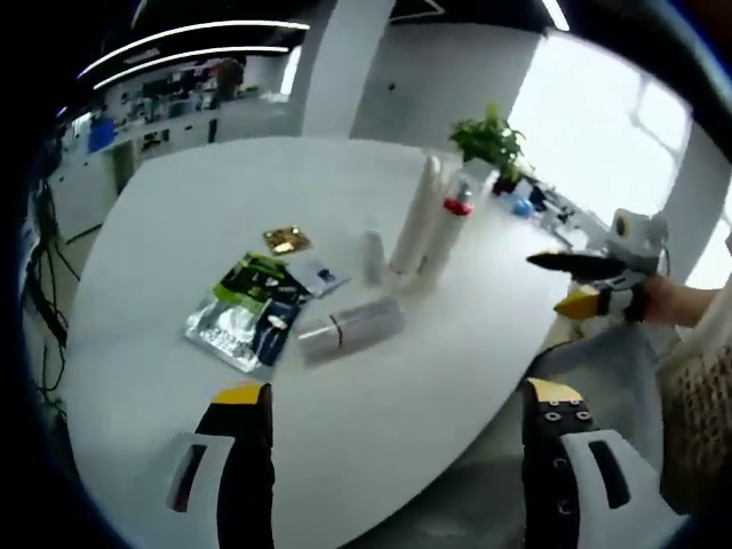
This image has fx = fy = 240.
In this image, the depth of point 200,256 is roughly 27.0 centimeters.
In camera coordinates, point 254,315 has a depth of 23.4 centimeters.
The estimated depth of point 440,143 from the camera is 243.2 centimeters.
The estimated depth of point 413,358 from the camera is 25.9 centimeters.
Along the camera's viewing axis, point 460,407 is 22.5 centimeters out.
The distance separating point 200,256 and point 440,143 is roughly 280.2 centimeters.
